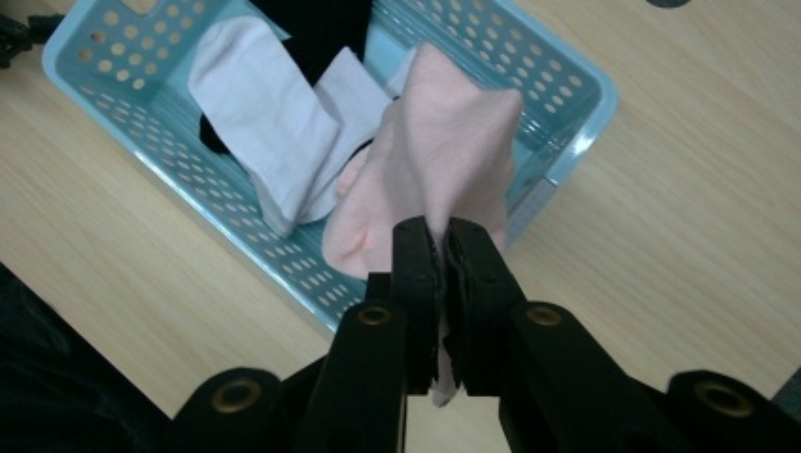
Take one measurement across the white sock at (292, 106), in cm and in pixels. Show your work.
Real size ≈ 11.9 cm
Opposite edges: (225, 146), (362, 66)
Size in the image = √((362 − 225)² + (146 − 66)²) = 159 px
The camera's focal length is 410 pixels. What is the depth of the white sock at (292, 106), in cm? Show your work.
Depth = focal length × real size / size in the image = 410 × 11.9 / 159 = 30.7 cm
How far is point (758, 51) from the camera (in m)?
0.298
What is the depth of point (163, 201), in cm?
33.3
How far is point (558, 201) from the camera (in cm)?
30.7
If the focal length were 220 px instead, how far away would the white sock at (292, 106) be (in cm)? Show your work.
Depth = focal length × real size / size in the image = 220 × 11.9 / 159 = 16.5 cm
